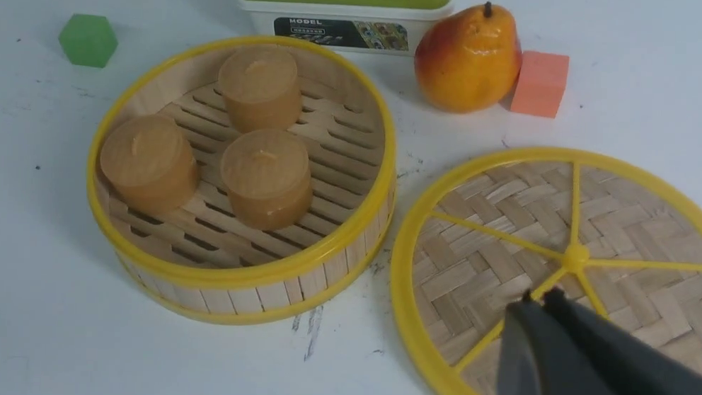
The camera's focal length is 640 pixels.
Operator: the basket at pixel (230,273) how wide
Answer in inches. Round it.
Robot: 8
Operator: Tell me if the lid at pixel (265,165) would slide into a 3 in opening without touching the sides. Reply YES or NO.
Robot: YES.
